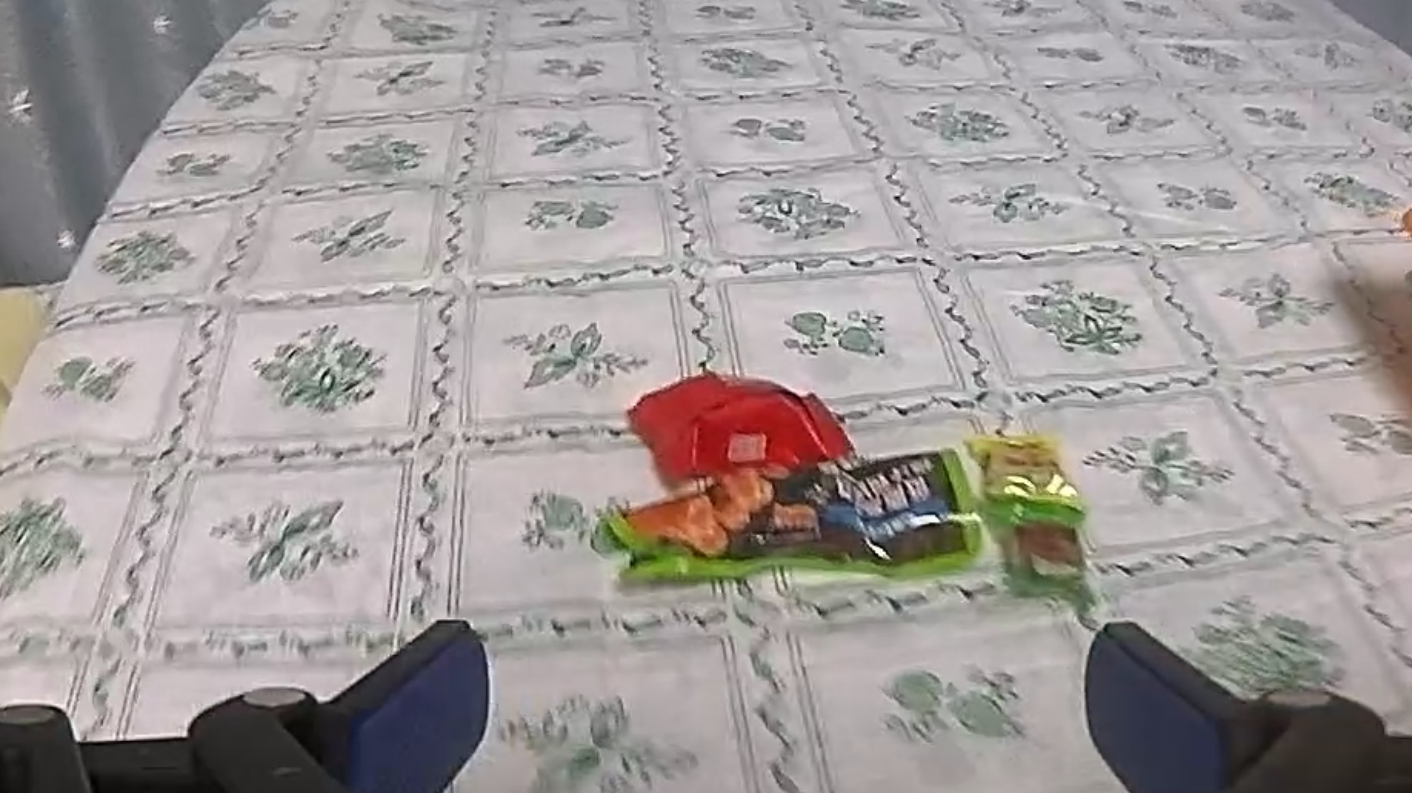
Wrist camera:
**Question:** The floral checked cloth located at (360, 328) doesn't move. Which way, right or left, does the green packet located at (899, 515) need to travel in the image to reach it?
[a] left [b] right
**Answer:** a

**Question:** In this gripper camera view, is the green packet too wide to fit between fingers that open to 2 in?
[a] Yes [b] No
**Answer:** b

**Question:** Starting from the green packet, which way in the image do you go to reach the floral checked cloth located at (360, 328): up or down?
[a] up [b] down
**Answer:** a

